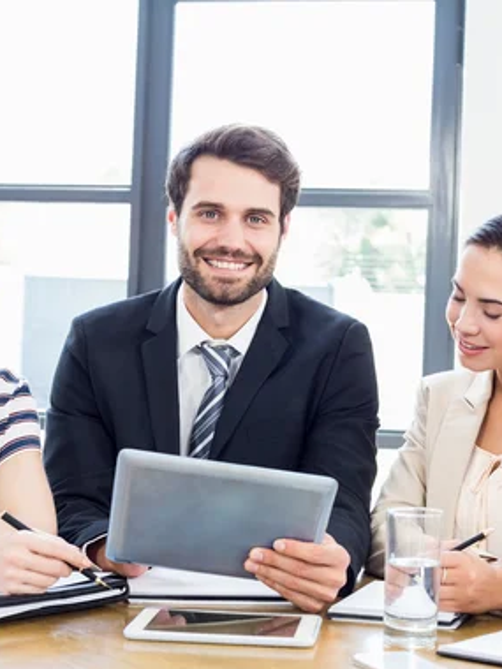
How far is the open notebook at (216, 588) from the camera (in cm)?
170.3
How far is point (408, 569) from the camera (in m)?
1.462
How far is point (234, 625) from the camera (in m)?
1.474
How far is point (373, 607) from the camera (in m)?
1.595
